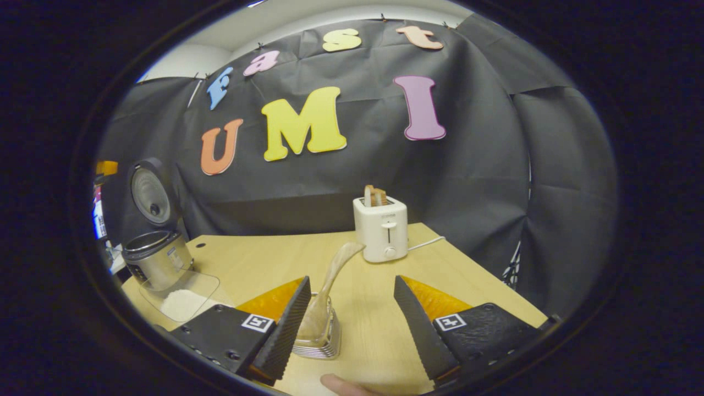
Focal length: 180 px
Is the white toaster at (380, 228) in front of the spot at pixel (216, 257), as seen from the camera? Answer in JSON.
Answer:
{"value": true}
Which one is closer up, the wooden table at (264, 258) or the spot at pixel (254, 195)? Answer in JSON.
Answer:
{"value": "wooden table at (264, 258)"}
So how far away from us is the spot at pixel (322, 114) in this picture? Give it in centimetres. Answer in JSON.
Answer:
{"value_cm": 57.5}
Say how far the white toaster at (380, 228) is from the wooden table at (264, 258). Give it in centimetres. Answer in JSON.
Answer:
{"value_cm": 37.9}
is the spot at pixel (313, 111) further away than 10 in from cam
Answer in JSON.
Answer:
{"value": true}
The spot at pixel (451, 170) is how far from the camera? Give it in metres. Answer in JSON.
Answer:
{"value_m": 0.556}
